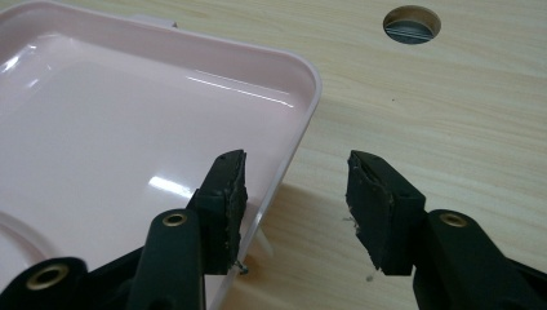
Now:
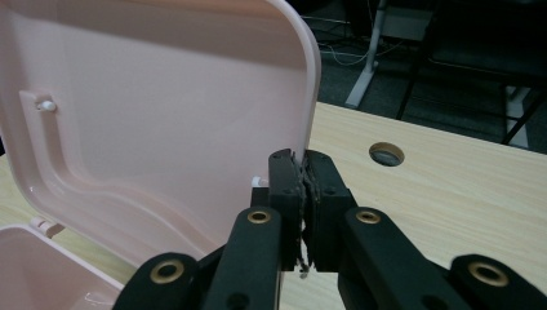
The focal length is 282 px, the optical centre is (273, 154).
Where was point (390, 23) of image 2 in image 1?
out of view
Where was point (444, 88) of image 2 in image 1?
out of view
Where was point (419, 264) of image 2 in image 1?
on the gripper
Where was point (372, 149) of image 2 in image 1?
[388, 19]
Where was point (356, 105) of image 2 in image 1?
out of view
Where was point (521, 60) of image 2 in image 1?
out of view
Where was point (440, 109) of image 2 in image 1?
out of view
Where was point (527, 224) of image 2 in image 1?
out of view
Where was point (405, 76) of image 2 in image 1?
out of view
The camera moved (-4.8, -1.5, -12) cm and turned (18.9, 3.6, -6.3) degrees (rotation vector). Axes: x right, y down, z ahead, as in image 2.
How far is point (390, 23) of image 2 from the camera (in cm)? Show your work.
Same point in image 1: out of view, so can't triangulate
Depth ≈ 143.2 cm
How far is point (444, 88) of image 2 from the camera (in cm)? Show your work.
Same point in image 1: out of view, so can't triangulate
Depth ≈ 155.8 cm
